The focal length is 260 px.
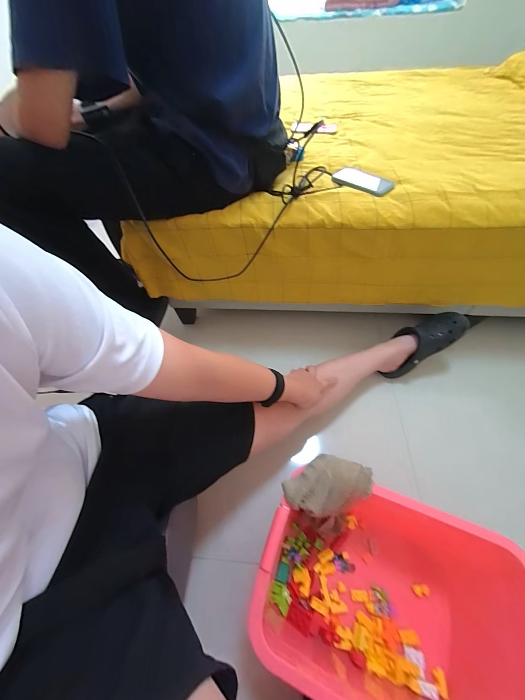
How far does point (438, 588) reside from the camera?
519 mm

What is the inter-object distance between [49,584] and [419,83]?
2.119 metres

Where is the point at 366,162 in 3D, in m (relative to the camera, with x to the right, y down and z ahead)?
(0.297, -0.535, 0.747)

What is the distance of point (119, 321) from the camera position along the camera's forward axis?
0.258m

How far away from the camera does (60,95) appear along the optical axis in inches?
15.59

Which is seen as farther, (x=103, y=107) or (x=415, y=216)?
(x=103, y=107)

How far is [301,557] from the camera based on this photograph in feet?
1.802

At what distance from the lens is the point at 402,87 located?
4.259 feet

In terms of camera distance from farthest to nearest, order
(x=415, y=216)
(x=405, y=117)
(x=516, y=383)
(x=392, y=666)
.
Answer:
1. (x=405, y=117)
2. (x=516, y=383)
3. (x=415, y=216)
4. (x=392, y=666)

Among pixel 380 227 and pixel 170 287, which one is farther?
pixel 170 287

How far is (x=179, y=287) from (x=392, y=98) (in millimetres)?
1378

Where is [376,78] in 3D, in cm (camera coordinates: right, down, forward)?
(60.2, -143.9, 138.6)

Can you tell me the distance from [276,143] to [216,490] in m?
0.903

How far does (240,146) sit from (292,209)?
0.172 meters

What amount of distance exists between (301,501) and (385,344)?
51.4 centimetres

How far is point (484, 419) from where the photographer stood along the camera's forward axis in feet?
2.571

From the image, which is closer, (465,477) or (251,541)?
(251,541)

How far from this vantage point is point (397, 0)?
1713mm

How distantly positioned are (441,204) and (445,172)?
0.544ft

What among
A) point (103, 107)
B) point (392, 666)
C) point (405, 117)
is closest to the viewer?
point (392, 666)

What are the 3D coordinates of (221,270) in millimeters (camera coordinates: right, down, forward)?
(-118, -230, 755)

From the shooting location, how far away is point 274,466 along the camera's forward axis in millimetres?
730

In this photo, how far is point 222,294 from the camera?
2.661ft
